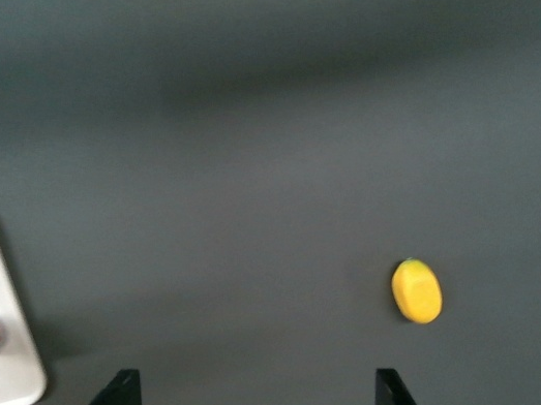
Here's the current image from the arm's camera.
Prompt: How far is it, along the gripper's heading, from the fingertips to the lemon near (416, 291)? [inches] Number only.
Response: 13

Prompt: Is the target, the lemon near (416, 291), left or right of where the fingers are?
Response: right

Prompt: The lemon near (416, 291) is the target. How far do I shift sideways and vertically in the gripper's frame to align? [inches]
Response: right: 7 and down: 2

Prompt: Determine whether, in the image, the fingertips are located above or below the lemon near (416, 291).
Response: below

